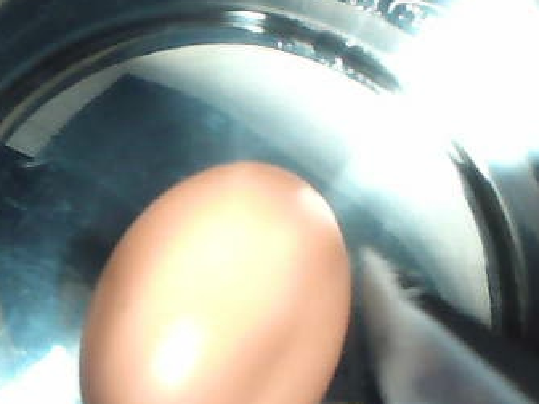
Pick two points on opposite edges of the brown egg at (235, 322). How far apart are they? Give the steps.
Physical span ≈ 4.6 cm
Endpoints: (83, 333), (350, 315)
Span in the image = sqrt((350 - 83)^2 + (333 - 315)^2) = 268 px
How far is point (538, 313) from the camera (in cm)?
14.2
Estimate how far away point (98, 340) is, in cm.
11.5
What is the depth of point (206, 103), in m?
0.165
